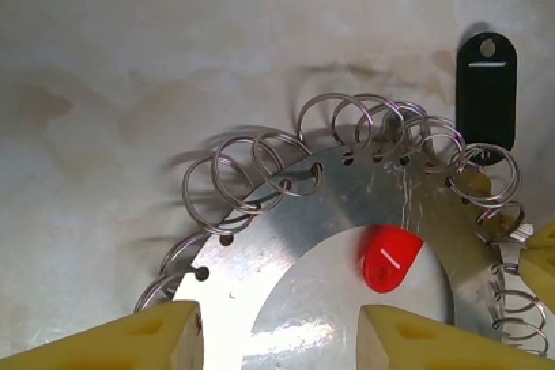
**Horizontally speaking, is the red key near (392, 248) between the black tag near (486, 75) and the right edge of the image?
[A] yes
[B] no**
[B]

**Is this statement false or true: the black tag near (486, 75) is not to the right of the red key near (392, 248)?
[A] true
[B] false**
[B]

